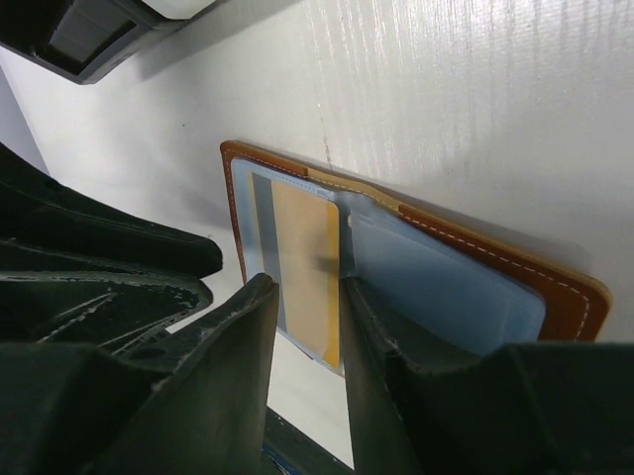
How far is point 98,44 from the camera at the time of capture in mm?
165

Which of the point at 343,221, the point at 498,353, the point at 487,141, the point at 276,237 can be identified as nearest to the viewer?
the point at 498,353

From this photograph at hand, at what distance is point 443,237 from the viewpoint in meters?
0.11

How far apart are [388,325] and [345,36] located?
87 millimetres

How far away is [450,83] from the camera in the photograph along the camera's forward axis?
0.10 meters

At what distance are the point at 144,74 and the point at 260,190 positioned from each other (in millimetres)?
118

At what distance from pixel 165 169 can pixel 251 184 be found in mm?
108

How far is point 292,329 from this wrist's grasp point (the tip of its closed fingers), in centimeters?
5.6

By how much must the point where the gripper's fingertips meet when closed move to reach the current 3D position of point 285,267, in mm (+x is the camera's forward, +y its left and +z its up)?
(28, 11, 4)

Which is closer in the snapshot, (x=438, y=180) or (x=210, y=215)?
(x=438, y=180)

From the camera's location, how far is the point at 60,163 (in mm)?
480

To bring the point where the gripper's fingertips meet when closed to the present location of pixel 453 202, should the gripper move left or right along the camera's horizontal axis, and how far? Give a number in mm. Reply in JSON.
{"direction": "right", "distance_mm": 43}

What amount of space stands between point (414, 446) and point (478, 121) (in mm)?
79

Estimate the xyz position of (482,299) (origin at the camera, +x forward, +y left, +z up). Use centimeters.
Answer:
(10.8, -4.7, -1.8)

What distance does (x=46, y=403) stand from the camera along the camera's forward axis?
0.03 metres

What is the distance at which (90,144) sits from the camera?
0.36 meters

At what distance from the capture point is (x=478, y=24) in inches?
3.57

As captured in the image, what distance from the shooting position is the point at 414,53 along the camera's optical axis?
0.10 metres

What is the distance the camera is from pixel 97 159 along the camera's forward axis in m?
0.36

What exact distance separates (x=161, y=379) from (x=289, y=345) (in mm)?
186

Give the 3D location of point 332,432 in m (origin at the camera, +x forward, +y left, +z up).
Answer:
(0.228, -0.011, -0.117)

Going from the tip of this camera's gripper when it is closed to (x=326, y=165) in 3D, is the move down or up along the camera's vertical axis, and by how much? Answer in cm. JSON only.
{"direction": "up", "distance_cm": 4.4}

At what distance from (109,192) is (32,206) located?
0.23 meters

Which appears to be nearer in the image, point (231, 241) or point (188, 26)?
point (188, 26)

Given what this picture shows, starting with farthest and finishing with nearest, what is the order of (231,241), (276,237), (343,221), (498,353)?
(231,241), (276,237), (343,221), (498,353)

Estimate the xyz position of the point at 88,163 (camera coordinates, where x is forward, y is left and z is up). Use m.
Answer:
(0.384, 0.225, 0.071)

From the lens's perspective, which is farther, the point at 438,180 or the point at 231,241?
the point at 231,241
